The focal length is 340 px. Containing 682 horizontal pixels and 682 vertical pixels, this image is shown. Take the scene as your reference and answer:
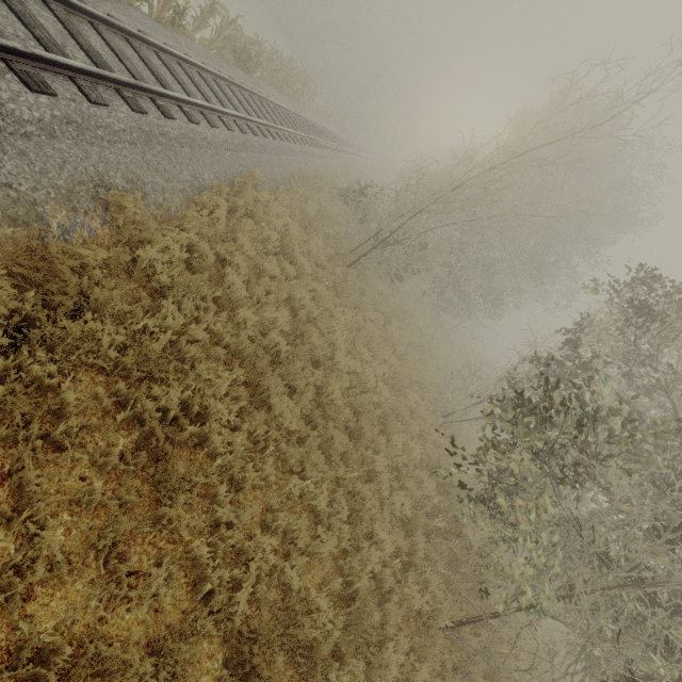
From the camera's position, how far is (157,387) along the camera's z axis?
4340 mm

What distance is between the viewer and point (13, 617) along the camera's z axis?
2.61 meters

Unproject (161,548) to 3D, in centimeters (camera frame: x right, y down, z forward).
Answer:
(-198, 229, 376)

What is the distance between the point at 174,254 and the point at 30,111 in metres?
2.34

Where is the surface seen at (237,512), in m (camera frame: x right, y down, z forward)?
(-1.40, 2.31, 4.60)

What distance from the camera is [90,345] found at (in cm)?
371

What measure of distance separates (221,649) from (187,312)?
4333mm

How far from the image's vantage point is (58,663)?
252cm

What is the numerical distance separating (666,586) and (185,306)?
8.57 metres

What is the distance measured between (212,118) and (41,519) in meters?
9.74

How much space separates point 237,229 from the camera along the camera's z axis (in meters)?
7.93

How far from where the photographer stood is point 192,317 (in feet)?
19.4

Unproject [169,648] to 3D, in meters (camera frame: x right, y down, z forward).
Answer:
(-1.55, 2.79, 3.09)

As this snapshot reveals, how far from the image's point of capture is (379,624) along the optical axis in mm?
5535

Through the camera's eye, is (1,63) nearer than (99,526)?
No

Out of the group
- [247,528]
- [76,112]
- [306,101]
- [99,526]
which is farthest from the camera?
[306,101]

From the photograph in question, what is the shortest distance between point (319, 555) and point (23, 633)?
351 centimetres

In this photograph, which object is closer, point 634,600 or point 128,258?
point 128,258

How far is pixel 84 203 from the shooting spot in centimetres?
470

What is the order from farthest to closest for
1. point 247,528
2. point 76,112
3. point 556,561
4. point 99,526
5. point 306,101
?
point 306,101 → point 556,561 → point 76,112 → point 247,528 → point 99,526

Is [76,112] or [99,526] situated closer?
[99,526]

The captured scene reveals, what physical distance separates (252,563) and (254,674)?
1002 mm

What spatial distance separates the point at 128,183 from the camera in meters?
5.54
